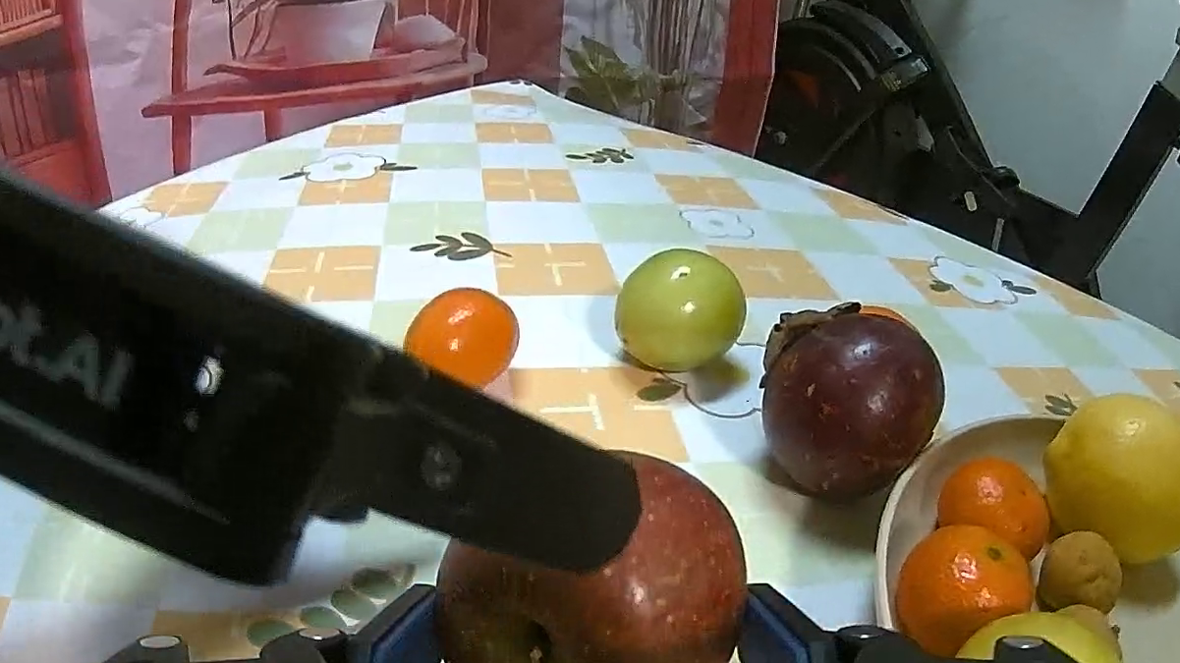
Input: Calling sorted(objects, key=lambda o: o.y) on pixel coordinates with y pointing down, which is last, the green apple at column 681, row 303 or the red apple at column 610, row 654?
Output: the red apple
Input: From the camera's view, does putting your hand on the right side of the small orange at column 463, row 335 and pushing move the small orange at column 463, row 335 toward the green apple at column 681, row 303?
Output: no
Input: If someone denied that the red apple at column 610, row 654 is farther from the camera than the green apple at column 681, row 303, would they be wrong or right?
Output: right
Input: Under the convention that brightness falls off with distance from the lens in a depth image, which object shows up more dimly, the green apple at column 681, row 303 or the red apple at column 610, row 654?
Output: the green apple
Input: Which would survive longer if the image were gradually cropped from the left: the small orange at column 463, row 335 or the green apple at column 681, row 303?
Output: the green apple
